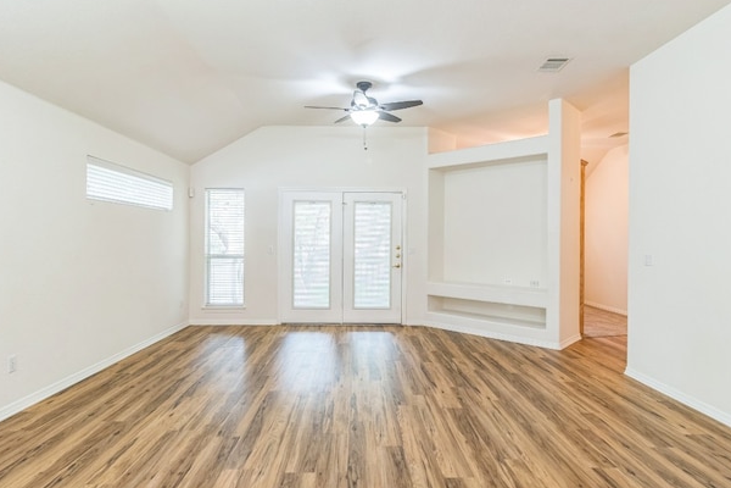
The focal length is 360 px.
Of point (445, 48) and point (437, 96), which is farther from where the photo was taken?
point (437, 96)

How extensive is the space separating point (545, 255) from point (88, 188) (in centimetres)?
536

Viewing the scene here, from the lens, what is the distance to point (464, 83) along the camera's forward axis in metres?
3.95

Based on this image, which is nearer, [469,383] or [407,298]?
[469,383]

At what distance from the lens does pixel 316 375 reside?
3565 millimetres

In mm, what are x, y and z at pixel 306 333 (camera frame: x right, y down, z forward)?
(-836, 1277, 5142)

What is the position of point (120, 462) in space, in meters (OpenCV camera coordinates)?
(-1.46, 1.30, 2.18)

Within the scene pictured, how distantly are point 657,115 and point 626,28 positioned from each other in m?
0.86

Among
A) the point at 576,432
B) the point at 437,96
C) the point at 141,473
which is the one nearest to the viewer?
the point at 141,473

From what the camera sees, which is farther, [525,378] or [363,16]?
[525,378]

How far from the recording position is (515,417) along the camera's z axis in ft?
8.73

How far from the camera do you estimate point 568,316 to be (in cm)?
453

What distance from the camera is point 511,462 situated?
2.13m

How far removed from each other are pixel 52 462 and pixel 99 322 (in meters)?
1.83

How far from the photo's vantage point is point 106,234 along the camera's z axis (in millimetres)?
3810

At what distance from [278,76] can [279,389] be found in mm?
3111

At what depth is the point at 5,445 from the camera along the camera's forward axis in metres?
2.36

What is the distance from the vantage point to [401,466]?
2.11 m

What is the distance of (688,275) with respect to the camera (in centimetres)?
291

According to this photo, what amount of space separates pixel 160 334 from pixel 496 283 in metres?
4.72

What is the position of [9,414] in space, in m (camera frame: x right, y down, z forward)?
(-2.65, 1.26, 2.74)

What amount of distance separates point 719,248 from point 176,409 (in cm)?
436

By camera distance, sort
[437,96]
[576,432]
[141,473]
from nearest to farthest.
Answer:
[141,473], [576,432], [437,96]
